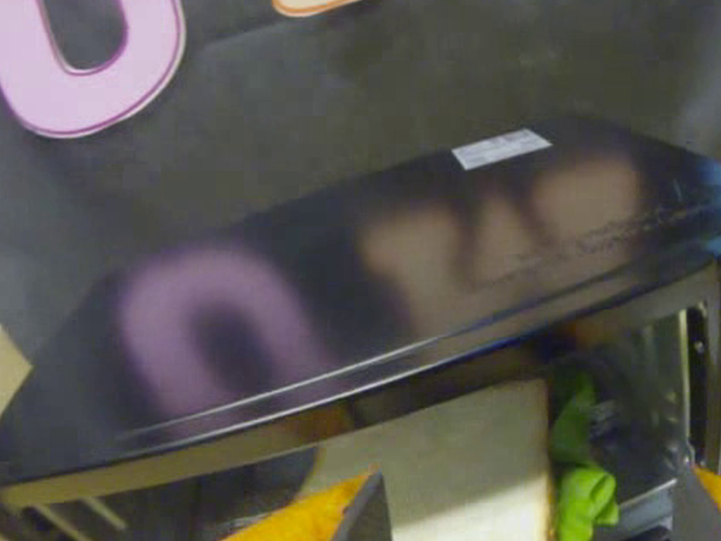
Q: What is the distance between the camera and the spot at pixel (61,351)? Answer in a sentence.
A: The spot at pixel (61,351) appears at a camera distance of 23.7 cm.
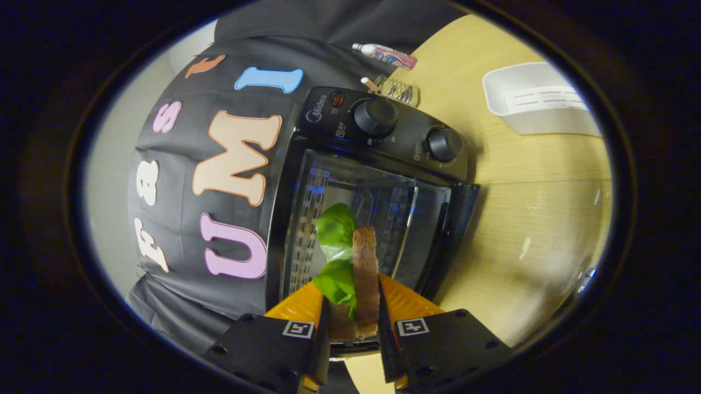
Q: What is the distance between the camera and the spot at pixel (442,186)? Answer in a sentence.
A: The spot at pixel (442,186) appears at a camera distance of 16.4 cm.
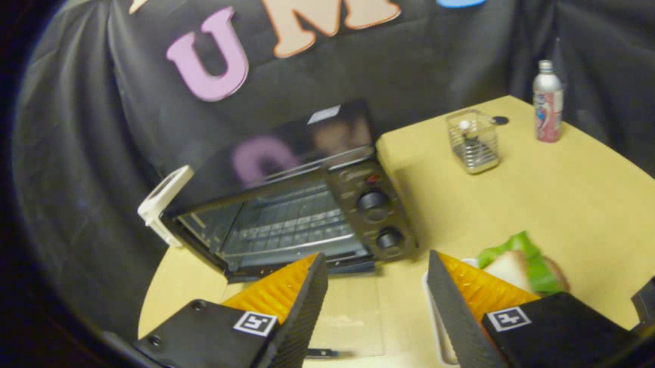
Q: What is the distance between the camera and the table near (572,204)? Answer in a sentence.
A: The table near (572,204) appears at a camera distance of 23.8 cm.
